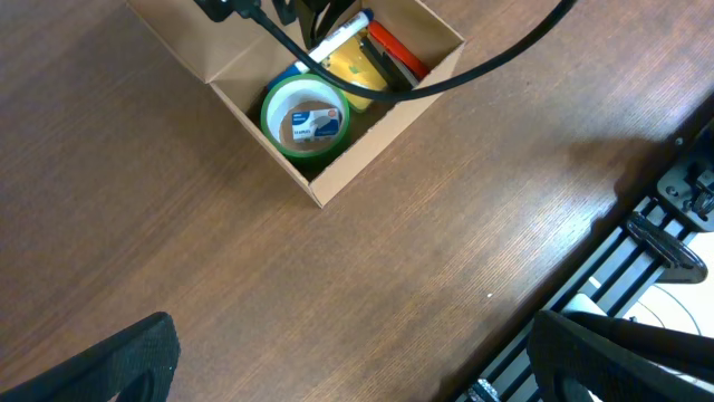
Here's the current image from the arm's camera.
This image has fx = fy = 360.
Query: How should the gripper move sideways to line up with the tape roll at column 304, row 88: to the left or to the right?
Result: Left
Query: Is the marker at column 360, row 21 inside the sphere of radius 80 centimetres centered on the gripper fingertips? Reply YES or NO.
Result: YES
Query: To land on the tape roll at column 304, row 88, should the marker at column 360, row 21 move up or down on screen?
Result: Down
